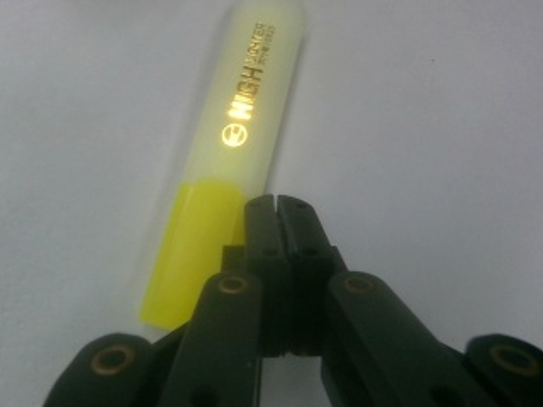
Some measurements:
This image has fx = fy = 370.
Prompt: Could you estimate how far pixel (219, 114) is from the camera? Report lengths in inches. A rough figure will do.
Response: Maybe 5 in.

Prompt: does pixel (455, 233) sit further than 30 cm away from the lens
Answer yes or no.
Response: No.

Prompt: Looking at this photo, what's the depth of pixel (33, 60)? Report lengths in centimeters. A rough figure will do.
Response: Looks like 12 cm.

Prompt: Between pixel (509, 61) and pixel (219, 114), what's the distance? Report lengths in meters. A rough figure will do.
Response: Roughly 0.12 m.

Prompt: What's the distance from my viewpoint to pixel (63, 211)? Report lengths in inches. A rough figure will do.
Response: Depth: 4 in.

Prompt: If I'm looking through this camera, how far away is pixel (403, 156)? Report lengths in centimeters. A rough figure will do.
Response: About 13 cm.

